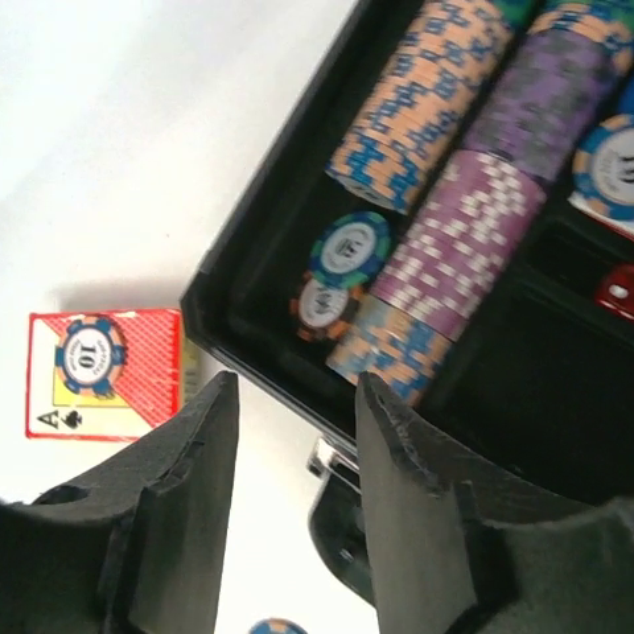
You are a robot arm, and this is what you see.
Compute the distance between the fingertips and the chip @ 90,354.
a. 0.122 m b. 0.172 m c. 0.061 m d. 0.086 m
b.
